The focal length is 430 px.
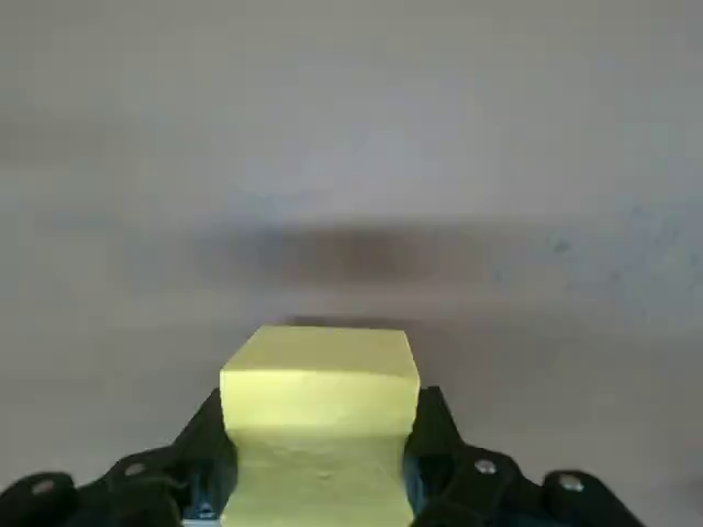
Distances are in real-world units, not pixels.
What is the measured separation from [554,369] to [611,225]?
7.8 centimetres

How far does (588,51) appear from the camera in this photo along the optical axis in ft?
0.653

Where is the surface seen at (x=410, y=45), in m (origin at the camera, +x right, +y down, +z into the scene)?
(0.026, -0.105, 0.199)

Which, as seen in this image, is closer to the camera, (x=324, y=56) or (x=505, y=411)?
(x=324, y=56)

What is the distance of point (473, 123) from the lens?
20.4 cm

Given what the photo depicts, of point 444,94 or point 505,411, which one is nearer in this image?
point 444,94

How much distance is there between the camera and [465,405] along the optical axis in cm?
22.3

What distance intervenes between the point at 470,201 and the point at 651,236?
0.093 m

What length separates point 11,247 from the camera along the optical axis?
0.213m

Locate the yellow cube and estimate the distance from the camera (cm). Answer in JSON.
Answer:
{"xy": [320, 422], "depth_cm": 11.8}

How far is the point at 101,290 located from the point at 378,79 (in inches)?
6.85

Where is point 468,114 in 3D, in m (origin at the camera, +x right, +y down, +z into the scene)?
(0.055, -0.074, 0.203)

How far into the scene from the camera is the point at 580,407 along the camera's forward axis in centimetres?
22.3

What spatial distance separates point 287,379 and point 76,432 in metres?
0.180

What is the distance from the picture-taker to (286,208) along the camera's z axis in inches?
8.27

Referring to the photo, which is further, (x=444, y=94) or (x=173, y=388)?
(x=173, y=388)

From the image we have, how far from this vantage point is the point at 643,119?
0.203 metres

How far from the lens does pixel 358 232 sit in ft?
0.693
